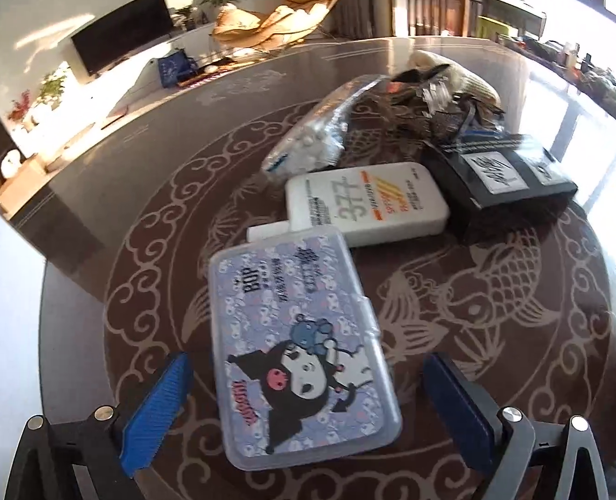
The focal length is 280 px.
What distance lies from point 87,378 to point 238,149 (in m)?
0.203

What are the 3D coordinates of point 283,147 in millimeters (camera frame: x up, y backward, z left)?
(56, -147, 13)

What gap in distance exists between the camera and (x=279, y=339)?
0.095m

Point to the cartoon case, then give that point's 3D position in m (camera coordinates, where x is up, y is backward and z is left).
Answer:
(298, 349), at (-0.034, -0.092, 0.003)

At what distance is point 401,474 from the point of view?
8.4 cm

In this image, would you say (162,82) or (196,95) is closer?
(196,95)

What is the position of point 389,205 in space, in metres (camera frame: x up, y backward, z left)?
(0.023, -0.143, -0.042)

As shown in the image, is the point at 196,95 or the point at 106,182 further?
the point at 196,95

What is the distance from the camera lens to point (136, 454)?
5.5 cm

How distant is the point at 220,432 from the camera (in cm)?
10.3

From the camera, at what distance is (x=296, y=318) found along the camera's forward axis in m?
0.098

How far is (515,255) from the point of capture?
0.440 ft

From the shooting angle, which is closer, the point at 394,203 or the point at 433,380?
the point at 433,380

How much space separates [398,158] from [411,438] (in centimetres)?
17.4

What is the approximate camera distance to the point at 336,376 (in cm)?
8.6

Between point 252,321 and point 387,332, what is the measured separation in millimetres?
62

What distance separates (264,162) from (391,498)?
179 millimetres

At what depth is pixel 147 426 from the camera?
68 millimetres
